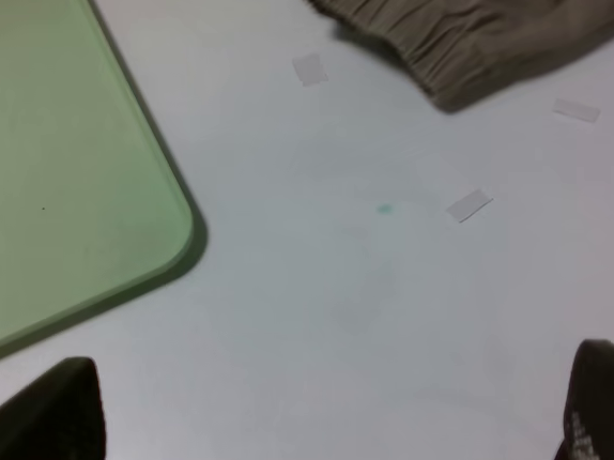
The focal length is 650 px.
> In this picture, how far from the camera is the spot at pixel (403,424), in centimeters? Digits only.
34
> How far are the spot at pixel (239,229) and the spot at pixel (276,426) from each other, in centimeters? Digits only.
13
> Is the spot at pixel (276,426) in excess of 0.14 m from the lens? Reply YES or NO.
YES
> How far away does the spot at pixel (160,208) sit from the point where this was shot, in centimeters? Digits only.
41
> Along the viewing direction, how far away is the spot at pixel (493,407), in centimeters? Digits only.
34
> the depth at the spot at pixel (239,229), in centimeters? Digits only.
41
